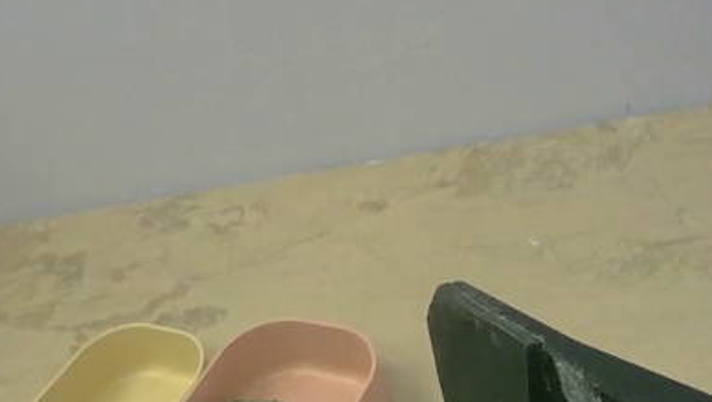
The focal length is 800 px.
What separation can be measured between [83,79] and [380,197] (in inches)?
11.30

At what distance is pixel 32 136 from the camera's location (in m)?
0.731

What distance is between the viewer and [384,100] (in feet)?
2.212

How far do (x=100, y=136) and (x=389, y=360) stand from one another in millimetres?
377

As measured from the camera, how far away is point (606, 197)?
1.915 ft

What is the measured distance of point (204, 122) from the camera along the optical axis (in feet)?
2.306

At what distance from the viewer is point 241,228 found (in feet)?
2.184

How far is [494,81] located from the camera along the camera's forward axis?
658 mm

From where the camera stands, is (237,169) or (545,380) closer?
(545,380)

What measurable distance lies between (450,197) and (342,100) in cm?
12.6

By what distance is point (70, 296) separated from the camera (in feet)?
2.108

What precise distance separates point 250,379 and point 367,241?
0.160 metres

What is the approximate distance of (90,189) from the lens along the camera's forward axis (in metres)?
0.758

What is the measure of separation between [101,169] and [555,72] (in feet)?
1.353

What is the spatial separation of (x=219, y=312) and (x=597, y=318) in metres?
0.251

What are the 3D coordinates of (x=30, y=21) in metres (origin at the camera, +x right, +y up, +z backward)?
(-0.288, 0.160, -0.666)

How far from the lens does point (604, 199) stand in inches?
22.91

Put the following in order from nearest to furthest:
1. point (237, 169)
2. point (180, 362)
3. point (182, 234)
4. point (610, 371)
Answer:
point (610, 371), point (180, 362), point (182, 234), point (237, 169)

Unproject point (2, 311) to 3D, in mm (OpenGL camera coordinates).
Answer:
(-305, -96, -650)

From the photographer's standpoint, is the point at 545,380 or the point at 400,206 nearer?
the point at 545,380

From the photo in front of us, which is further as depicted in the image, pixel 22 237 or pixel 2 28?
pixel 22 237

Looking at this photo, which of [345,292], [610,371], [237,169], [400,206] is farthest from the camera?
[237,169]

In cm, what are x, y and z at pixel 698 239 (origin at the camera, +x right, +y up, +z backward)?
(20.3, -2.3, -52.7)
